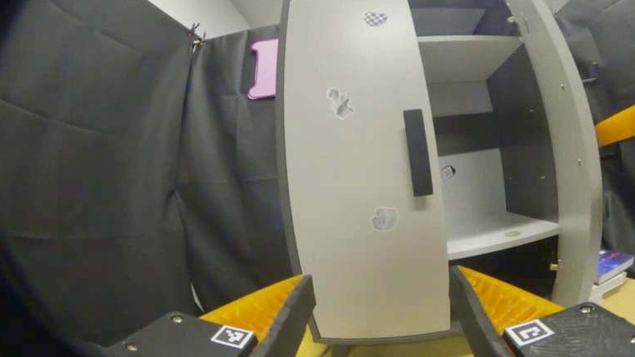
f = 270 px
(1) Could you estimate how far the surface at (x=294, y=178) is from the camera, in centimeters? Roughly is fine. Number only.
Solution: 51
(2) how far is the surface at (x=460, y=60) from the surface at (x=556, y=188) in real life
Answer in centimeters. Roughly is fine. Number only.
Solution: 42
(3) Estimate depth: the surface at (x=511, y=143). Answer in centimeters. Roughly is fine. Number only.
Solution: 56
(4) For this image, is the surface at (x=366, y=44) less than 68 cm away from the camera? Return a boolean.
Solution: true
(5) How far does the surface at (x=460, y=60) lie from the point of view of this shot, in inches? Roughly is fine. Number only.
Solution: 21
